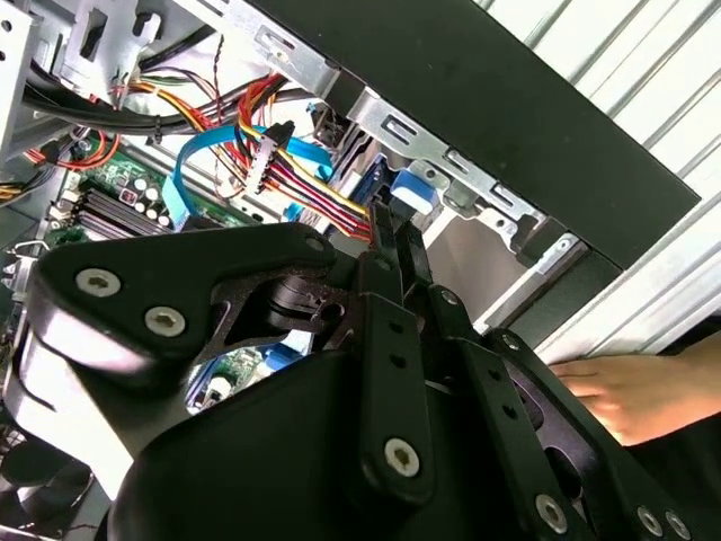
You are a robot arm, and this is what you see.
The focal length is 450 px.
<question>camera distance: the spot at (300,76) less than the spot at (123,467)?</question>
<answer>nope</answer>
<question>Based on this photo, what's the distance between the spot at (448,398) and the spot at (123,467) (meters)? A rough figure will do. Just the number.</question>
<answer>0.06</answer>
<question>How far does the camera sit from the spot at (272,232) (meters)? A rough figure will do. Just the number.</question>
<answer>0.11</answer>
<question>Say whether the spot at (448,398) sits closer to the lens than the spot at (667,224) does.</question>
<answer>yep</answer>
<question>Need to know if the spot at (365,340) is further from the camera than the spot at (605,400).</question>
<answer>nope</answer>
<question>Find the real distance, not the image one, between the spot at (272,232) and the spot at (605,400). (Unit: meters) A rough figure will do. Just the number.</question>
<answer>0.40</answer>
